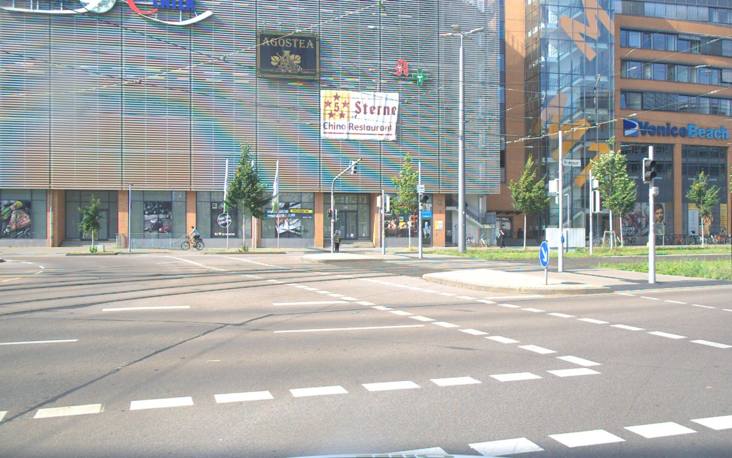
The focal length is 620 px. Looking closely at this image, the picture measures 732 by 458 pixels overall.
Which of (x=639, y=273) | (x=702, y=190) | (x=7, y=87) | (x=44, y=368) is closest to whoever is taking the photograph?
(x=44, y=368)

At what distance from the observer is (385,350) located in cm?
735

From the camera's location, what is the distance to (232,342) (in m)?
7.71

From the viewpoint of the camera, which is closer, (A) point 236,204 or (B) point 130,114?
(A) point 236,204

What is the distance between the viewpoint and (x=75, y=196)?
170 ft

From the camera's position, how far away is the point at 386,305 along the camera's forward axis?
11642mm

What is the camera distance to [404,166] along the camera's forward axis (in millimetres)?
46712

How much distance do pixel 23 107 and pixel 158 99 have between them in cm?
1034

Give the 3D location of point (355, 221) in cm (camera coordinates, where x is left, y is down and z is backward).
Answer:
(150, -37, -5639)

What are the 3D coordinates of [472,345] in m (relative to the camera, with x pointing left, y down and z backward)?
(-1.27, 1.45, -7.77)

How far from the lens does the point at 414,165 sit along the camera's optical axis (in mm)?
54840

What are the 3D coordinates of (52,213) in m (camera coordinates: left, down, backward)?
(25.62, -0.87, -49.31)

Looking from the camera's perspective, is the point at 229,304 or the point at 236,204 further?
the point at 236,204

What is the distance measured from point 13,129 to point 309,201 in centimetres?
2392

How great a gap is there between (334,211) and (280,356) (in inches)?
1522

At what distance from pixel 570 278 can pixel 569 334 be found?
8439 mm

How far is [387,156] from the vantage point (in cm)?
5430

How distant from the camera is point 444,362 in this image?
678 cm

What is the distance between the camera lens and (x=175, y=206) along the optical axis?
51.4 m

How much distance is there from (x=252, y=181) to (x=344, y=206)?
13505 mm

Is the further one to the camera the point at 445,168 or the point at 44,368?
the point at 445,168

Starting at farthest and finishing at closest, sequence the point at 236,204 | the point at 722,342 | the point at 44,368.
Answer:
1. the point at 236,204
2. the point at 722,342
3. the point at 44,368

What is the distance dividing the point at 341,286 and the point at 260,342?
23.4 ft
